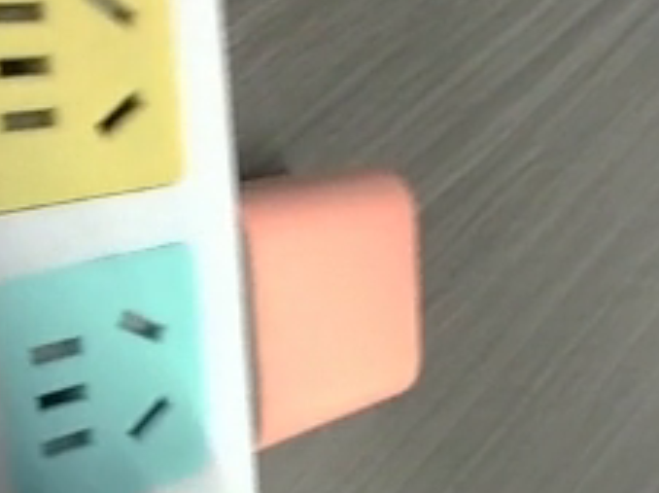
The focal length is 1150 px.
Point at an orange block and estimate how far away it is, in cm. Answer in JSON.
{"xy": [333, 243], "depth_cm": 18.4}
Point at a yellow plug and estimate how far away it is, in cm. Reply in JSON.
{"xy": [59, 27], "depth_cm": 14.0}
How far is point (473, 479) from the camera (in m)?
0.28
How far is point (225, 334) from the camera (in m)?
0.17
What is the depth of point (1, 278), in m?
0.14
